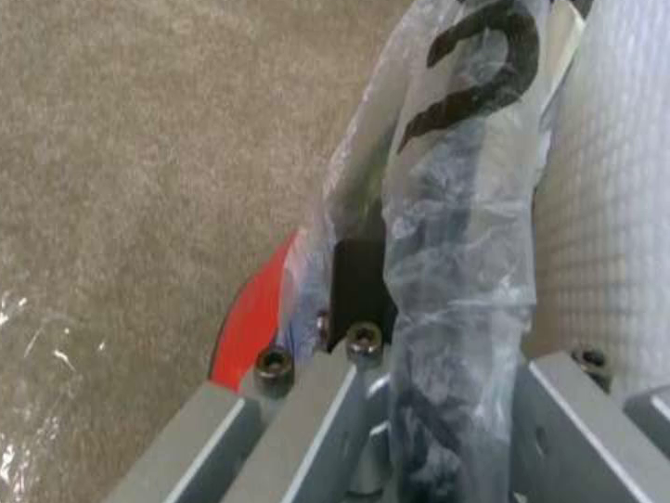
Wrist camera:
nearest to cam (the surface at <0, 315>|the surface at <204, 72>): surface at <0, 315>
distance the surface at <189, 348> to the surface at <267, 59> (mm): 269
the surface at <189, 348> depth (mm): 396
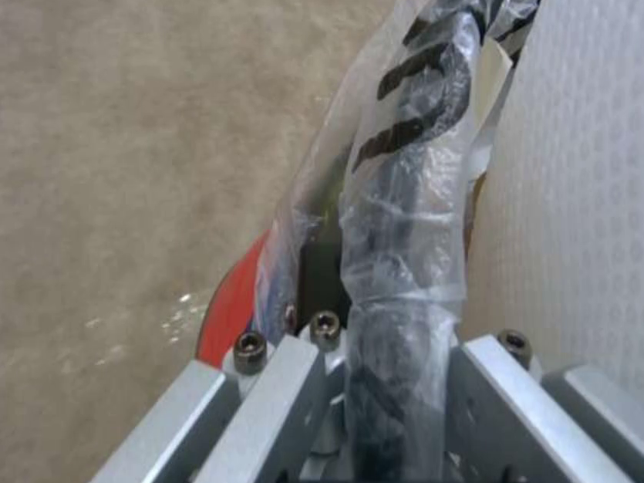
nearest to cam (the surface at <296, 4>|the surface at <134, 101>): surface at <134, 101>
distance the surface at <79, 49> to the surface at <610, 29> (mm): 637
the surface at <401, 309> depth (mm): 90
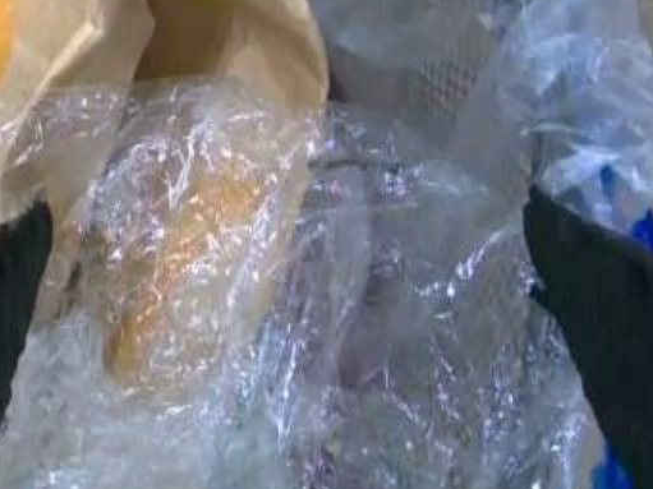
nearest to cam (the surface at <576, 255>|the surface at <625, 98>): surface at <576, 255>
distance the surface at <625, 98> to the surface at <465, 114> (mm): 36
the surface at <599, 304> depth (mm): 112
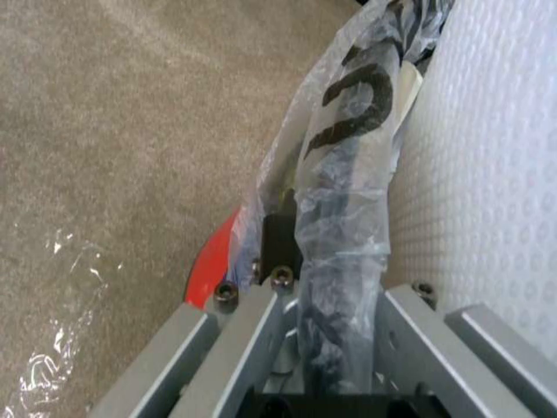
nearest to cam (the surface at <14, 307>|the surface at <165, 193>): surface at <14, 307>
distance the surface at <206, 216> to the surface at <39, 215> (mm): 199
the surface at <84, 87> depth (mm): 411
